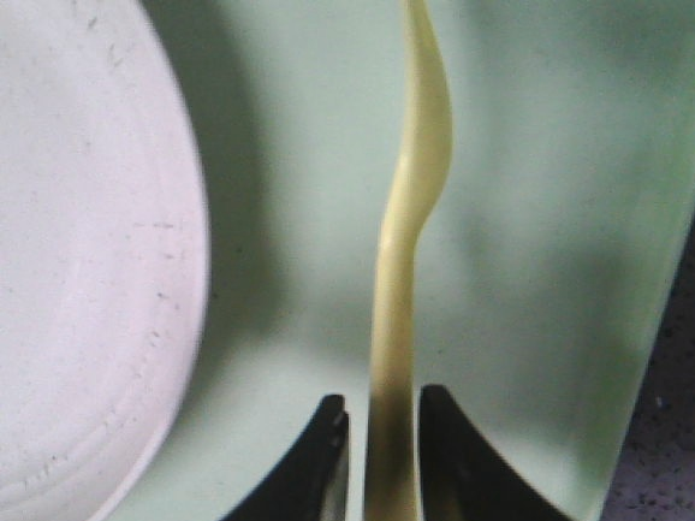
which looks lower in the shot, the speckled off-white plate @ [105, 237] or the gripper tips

In the shot, the gripper tips appear lower than the speckled off-white plate @ [105, 237].

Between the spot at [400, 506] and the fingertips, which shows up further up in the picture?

The fingertips are further up in the picture.

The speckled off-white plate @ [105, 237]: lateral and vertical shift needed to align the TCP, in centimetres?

Go 7.6cm left and 2.5cm up.

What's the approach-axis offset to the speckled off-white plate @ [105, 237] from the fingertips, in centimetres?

About 5.1cm.

